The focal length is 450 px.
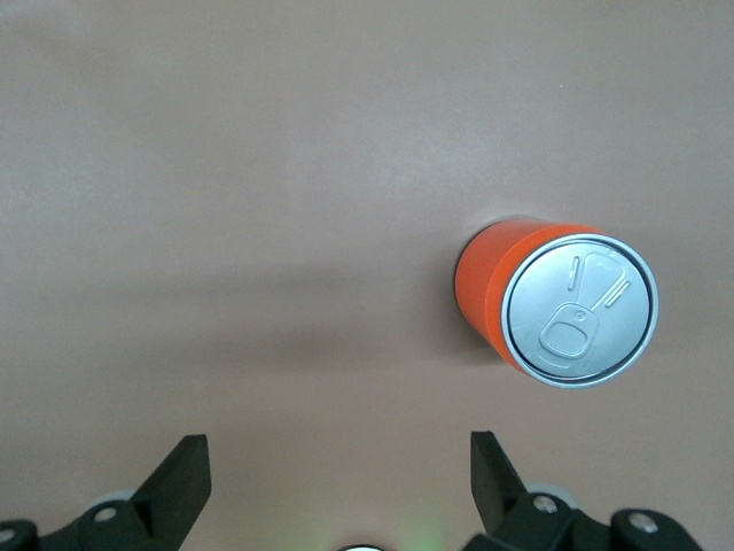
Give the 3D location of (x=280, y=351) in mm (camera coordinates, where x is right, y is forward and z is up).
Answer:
(-136, 676, -113)

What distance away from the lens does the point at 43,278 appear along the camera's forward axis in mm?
654

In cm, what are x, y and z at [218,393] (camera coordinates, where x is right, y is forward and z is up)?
(-23.5, 68.7, -18.0)

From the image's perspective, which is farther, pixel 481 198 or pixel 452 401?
pixel 452 401

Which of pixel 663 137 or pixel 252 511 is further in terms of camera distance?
pixel 252 511

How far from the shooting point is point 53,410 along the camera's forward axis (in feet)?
2.264

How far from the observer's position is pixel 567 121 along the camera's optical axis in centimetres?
61.9

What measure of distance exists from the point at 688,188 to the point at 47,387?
1008 mm

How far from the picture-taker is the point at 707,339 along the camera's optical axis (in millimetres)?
671

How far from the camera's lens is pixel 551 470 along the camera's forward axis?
709 mm

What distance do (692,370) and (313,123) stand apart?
0.682 meters

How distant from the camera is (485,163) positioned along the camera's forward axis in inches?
24.78

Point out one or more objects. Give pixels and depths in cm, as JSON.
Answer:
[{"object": "orange can", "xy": [562, 304], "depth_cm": 45.9}]

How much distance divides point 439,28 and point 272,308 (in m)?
0.459

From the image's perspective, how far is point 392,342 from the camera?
0.674m

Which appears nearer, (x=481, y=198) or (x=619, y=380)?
(x=481, y=198)

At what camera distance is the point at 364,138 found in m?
0.623

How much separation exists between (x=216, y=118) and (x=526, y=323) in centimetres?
49.1
